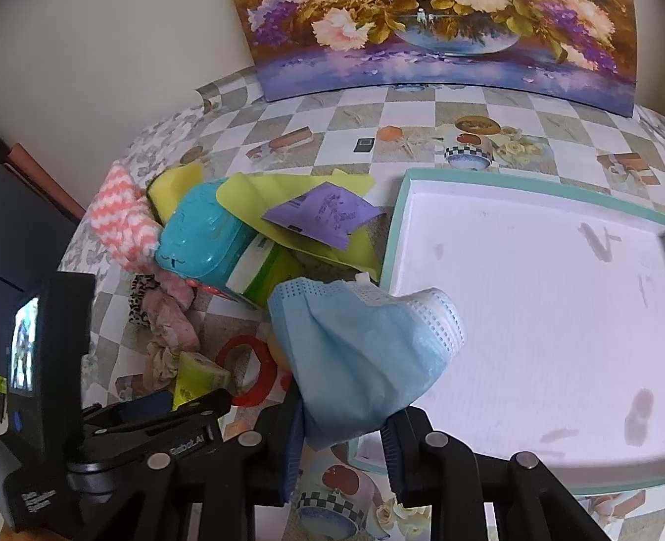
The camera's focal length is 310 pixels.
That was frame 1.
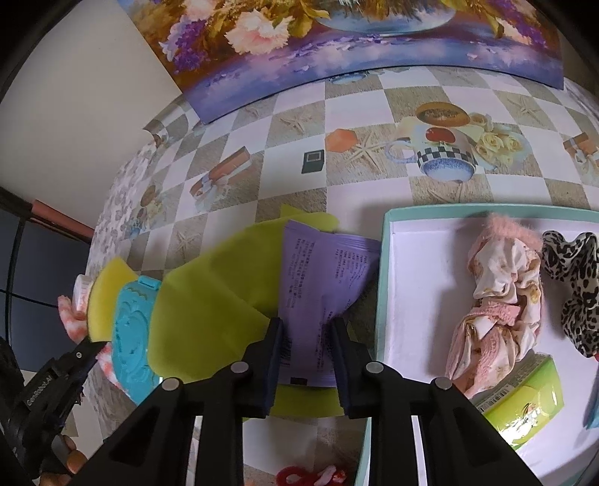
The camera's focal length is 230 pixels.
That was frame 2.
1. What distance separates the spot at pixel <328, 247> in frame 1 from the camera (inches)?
8.3
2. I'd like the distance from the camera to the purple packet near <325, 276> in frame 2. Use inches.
4.6
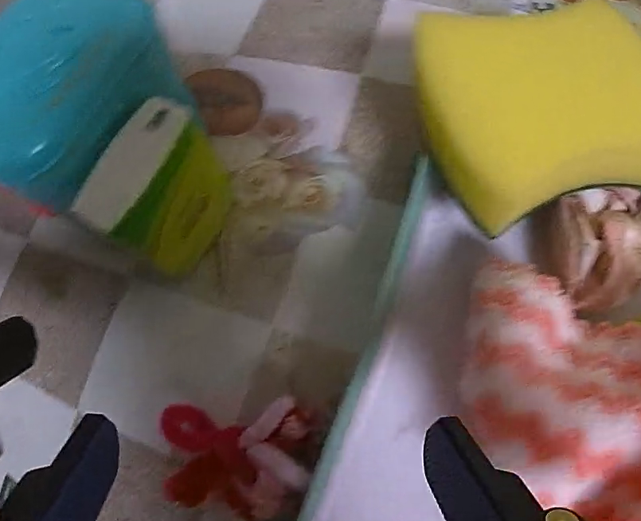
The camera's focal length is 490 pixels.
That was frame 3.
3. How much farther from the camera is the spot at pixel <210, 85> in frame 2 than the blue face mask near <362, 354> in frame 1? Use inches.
5.4
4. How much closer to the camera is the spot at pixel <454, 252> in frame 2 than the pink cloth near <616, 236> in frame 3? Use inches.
1.0
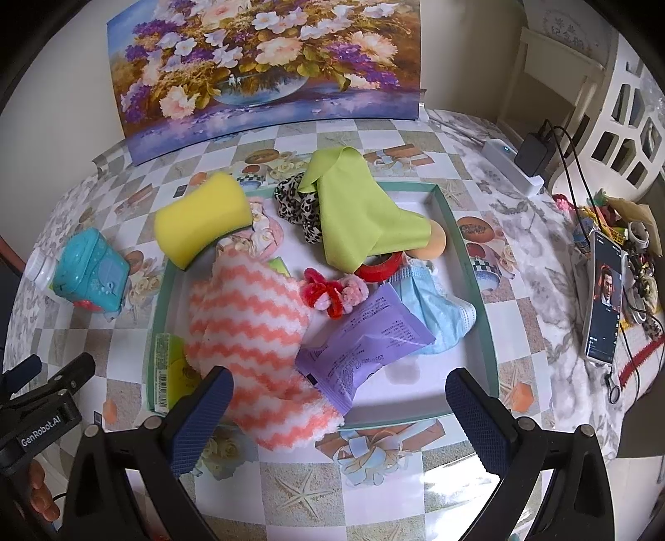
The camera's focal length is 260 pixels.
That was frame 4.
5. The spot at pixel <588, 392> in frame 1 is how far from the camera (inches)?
5.7
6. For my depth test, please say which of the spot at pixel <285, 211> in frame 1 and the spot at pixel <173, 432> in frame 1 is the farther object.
spot at pixel <285, 211> in frame 1
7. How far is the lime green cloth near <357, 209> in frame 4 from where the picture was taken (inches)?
8.3
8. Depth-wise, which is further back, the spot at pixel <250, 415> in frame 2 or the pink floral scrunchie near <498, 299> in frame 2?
pink floral scrunchie near <498, 299> in frame 2
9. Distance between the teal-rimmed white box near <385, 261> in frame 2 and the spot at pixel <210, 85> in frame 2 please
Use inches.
13.2
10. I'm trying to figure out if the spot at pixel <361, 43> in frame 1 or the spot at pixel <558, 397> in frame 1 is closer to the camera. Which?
spot at pixel <558, 397> in frame 1
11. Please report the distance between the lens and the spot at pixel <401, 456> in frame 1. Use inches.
2.8
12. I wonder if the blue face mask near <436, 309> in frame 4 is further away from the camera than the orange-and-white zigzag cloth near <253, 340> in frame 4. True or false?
True
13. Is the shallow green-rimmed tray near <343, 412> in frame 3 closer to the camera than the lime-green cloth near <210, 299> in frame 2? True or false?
False
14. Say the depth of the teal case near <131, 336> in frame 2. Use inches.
4.1
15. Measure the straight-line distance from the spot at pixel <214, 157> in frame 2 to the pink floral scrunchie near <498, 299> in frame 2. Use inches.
12.5
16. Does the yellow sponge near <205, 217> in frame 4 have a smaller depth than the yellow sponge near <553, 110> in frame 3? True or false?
False
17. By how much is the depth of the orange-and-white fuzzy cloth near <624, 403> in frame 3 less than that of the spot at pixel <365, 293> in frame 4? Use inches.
3.5
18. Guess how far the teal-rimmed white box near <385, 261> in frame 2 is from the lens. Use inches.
4.7
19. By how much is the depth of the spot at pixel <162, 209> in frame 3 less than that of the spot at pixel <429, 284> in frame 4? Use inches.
2.5
